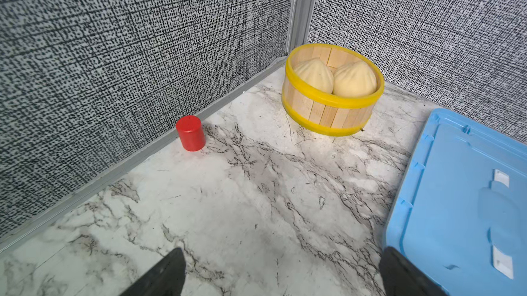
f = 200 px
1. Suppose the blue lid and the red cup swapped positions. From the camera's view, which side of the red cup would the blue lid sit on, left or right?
Left.
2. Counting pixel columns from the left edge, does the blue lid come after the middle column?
Yes.
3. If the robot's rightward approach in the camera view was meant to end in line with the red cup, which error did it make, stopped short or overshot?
Overshot.
